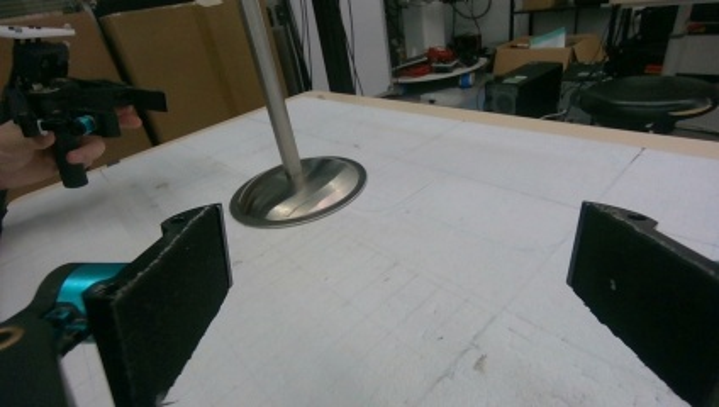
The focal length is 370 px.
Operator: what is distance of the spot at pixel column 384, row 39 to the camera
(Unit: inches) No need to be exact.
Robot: Approx. 112 inches
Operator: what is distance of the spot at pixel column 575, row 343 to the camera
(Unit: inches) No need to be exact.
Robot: Approx. 7 inches
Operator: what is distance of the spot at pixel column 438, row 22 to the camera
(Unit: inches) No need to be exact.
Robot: Approx. 129 inches
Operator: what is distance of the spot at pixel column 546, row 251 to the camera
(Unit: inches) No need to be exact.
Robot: Approx. 10 inches
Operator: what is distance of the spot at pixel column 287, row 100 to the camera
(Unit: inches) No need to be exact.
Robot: Approx. 30 inches
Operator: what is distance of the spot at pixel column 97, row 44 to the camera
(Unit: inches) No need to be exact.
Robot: Approx. 63 inches
